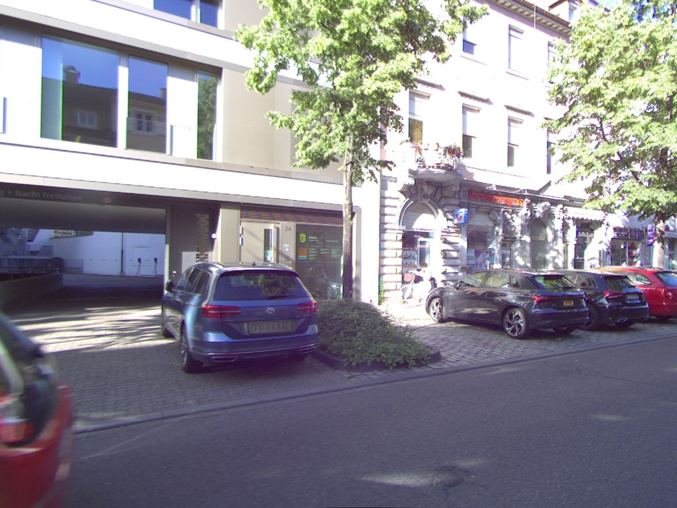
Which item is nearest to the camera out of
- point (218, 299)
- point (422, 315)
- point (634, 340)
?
point (218, 299)

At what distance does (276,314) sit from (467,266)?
1339 cm

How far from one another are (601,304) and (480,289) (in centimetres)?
291

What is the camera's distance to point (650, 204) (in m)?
12.7

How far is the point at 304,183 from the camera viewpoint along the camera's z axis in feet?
42.1

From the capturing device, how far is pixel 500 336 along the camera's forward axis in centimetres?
846

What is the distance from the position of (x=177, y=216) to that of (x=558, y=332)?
1034cm

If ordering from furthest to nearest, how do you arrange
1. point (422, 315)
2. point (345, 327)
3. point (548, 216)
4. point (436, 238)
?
point (548, 216) → point (436, 238) → point (422, 315) → point (345, 327)

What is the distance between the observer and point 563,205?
18.7 meters

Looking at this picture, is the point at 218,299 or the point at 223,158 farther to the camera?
the point at 223,158

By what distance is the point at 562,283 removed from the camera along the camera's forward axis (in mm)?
8457

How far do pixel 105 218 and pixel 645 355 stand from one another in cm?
1875

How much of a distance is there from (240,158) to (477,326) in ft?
25.3

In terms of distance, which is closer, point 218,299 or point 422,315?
point 218,299

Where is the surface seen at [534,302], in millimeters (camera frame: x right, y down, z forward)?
(3984, 934, 8187)

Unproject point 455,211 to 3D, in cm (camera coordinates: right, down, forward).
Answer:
(441, -154, 1533)

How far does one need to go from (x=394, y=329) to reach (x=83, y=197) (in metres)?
8.92

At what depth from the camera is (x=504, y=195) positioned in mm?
16980

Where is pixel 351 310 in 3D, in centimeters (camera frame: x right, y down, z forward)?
(23, 91, 700)

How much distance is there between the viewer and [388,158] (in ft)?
23.1

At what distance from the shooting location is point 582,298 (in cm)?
838

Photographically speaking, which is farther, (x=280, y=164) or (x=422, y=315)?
(x=280, y=164)

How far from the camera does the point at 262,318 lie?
5377mm
